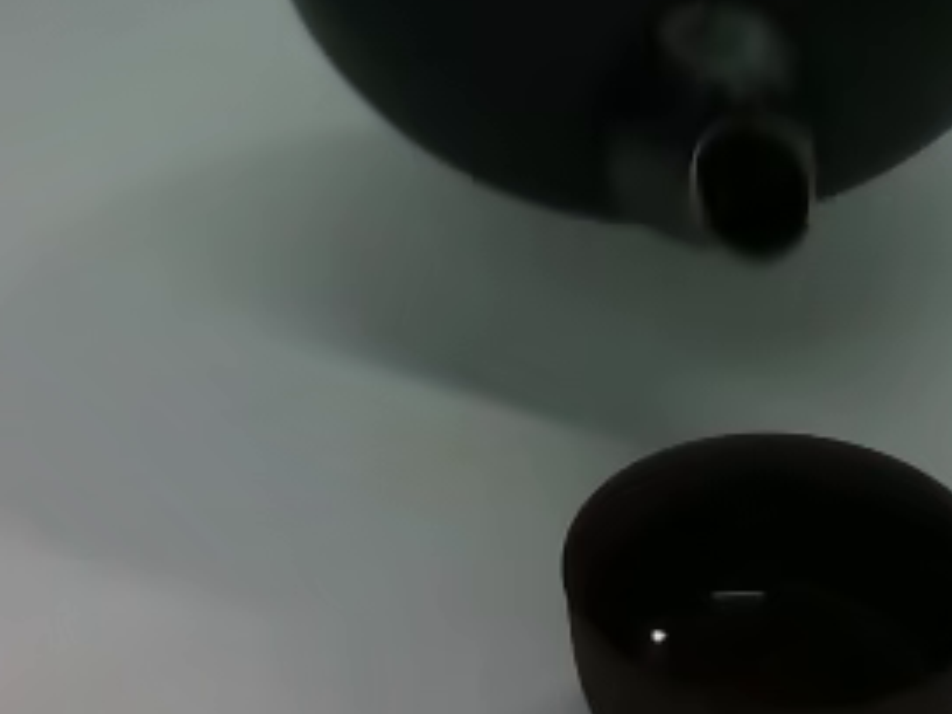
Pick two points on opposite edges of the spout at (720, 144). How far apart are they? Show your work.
Actual size ≈ 3.1 cm
Opposite edges: (693, 239), (759, 14)
Size in pixels = √((759 - 693)² + (239 - 14)²) = 234 px
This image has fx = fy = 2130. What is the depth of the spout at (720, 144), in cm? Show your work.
Depth = focal length × actual size / size in pixels = 2130 × 3.1 / 234 = 28.2 cm
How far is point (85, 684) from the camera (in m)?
0.28
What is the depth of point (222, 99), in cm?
43.2
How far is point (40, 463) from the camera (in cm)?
32.5
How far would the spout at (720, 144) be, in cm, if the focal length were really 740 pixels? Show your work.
Depth = focal length × actual size / size in pixels = 740 × 3.1 / 234 = 9.8 cm
